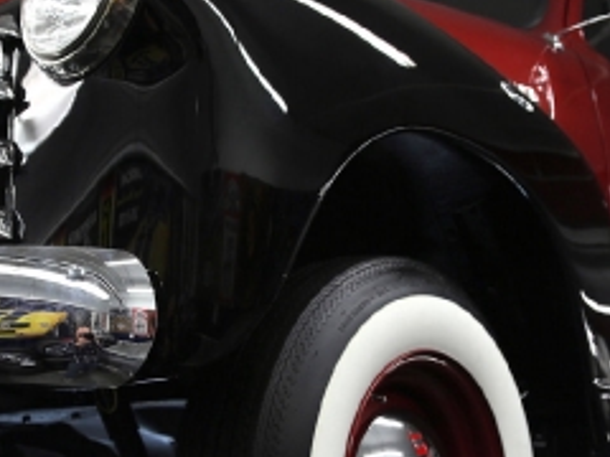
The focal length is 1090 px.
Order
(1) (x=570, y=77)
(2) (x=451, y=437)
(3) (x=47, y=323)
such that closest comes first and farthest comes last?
(3) (x=47, y=323)
(2) (x=451, y=437)
(1) (x=570, y=77)

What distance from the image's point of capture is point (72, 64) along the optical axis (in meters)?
1.41

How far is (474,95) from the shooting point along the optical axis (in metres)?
1.69

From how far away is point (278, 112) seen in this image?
139cm

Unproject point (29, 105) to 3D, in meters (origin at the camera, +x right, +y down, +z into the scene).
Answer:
(-0.38, -0.17, 1.50)

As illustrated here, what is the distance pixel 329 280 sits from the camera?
4.67ft

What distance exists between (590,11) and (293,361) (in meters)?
1.61

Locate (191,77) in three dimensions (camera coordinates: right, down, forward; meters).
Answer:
(-0.14, -0.19, 1.38)

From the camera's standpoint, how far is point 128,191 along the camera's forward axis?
1367mm

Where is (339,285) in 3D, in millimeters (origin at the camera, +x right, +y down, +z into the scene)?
(43, 75, 1417)

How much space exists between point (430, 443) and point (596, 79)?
3.57 ft

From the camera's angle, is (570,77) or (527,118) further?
(570,77)

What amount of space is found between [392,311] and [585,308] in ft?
1.81

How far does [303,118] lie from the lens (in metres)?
1.42

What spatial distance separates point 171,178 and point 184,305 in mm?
163

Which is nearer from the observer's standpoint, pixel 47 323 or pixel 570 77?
pixel 47 323

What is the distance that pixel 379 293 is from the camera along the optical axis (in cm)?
144

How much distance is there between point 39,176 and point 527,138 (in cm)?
78

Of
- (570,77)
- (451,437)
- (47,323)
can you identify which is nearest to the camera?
(47,323)

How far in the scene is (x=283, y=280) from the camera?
1.38 m

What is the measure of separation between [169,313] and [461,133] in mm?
579

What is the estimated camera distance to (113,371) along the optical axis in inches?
47.4
